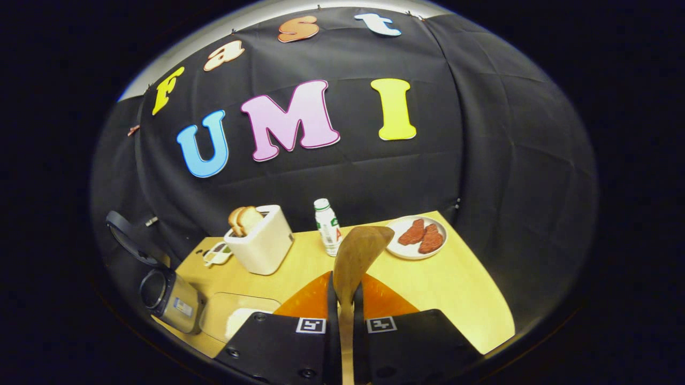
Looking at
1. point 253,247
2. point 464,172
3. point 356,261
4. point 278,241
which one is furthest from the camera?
point 464,172

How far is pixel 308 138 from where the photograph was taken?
0.640 meters

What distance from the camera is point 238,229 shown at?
427 mm

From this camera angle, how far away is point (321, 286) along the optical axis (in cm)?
10.8

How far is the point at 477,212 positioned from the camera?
0.705 m

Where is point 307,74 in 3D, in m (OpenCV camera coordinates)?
(-0.147, -0.572, 0.526)

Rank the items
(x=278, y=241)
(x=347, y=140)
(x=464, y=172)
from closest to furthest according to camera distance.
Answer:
(x=278, y=241) < (x=347, y=140) < (x=464, y=172)

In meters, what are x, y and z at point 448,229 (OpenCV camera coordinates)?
(0.352, 0.123, 0.503)

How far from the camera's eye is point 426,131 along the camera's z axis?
0.662 m

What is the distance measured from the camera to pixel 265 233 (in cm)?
46.8

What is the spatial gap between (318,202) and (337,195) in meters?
0.282

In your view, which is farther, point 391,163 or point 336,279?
point 391,163

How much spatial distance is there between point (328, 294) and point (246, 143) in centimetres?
72.9

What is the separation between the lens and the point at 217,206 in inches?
27.28

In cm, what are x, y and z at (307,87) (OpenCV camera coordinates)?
(-14.4, -49.8, 55.3)

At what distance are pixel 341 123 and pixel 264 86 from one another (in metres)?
0.395

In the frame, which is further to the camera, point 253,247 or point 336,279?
point 253,247

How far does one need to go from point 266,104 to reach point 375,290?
756 millimetres

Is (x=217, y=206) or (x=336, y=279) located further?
(x=217, y=206)

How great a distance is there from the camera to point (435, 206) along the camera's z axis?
817 mm

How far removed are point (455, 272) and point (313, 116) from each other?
75.6cm

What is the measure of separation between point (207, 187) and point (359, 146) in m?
0.749

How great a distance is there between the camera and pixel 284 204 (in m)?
0.740
